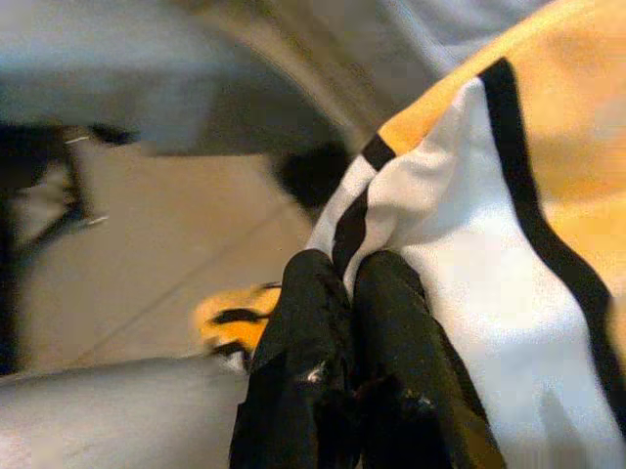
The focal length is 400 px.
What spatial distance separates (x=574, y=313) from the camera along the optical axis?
0.281 feet

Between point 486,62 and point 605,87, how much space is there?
2.5cm

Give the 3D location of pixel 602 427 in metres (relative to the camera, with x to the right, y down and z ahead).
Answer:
(0.056, 0.039, 0.077)

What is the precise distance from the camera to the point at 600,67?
0.268 ft

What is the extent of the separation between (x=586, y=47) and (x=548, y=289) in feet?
0.170

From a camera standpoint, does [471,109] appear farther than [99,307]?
No

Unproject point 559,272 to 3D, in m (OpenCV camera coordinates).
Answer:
(0.057, 0.010, 0.092)

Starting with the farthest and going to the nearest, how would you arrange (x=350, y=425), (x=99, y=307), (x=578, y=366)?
(x=99, y=307) → (x=578, y=366) → (x=350, y=425)

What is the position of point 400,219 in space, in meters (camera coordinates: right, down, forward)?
(0.021, -0.003, 0.094)

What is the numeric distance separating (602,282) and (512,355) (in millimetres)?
26

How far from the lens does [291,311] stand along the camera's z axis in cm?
7.2

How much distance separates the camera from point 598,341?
8.2cm

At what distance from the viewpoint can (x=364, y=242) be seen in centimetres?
9.0

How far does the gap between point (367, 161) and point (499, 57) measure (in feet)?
0.120

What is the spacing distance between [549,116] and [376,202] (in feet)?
0.137

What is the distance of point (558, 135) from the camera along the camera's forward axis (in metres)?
0.088

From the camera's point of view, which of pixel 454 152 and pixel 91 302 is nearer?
pixel 454 152

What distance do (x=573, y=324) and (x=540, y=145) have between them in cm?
4.0

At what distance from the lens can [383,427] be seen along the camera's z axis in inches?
2.38

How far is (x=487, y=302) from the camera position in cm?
8.7

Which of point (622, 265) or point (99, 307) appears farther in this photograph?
point (99, 307)

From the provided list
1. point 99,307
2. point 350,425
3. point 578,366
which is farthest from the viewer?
point 99,307

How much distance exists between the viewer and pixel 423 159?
0.297ft
